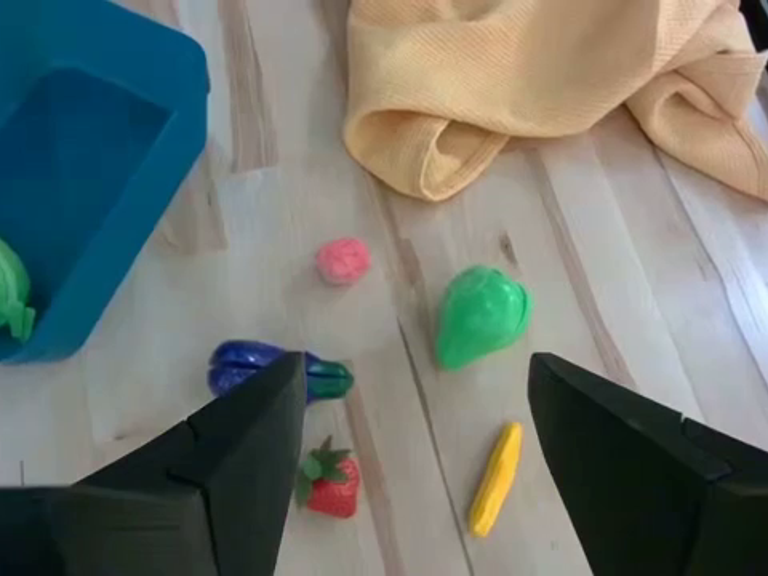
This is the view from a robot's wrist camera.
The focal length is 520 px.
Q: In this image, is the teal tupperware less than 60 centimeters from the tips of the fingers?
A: Yep
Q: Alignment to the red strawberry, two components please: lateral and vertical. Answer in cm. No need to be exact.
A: left: 4; down: 12
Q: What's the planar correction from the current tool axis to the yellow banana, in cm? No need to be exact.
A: right: 5; down: 15
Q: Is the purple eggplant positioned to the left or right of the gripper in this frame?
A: left
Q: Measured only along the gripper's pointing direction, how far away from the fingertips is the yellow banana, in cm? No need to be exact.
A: 14
